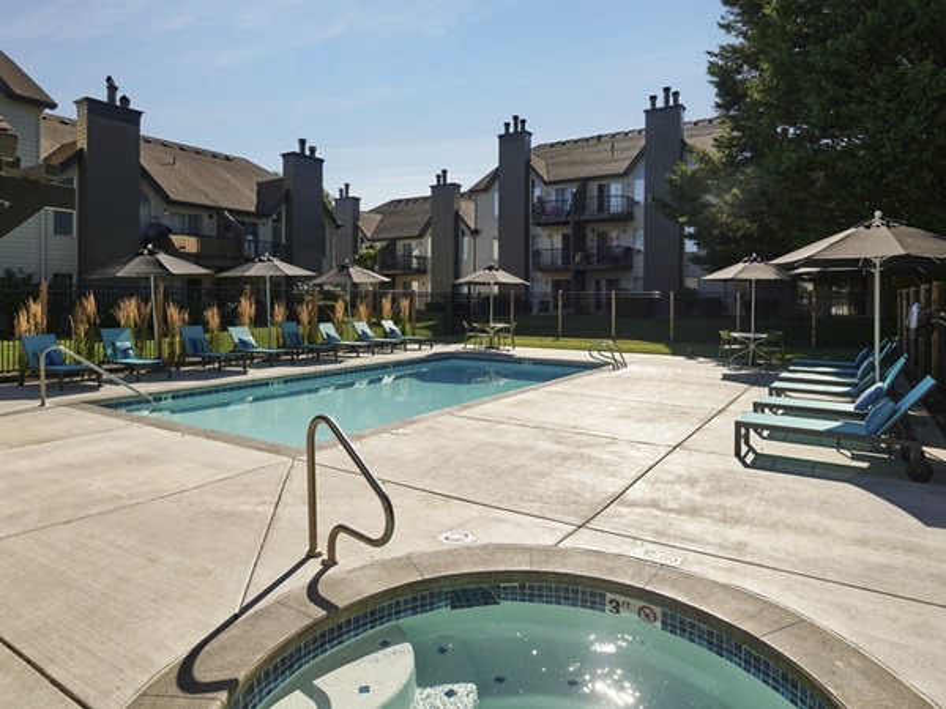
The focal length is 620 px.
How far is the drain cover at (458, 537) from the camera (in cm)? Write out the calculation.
Opposite edges: (437, 537), (475, 537)
True size ~ 26.8 cm
Size in pixels = 475 - 437 = 38 px
Distance from the camera = focal length * true size / size in pixels = 620 * 26.8 / 38 = 437.3 cm
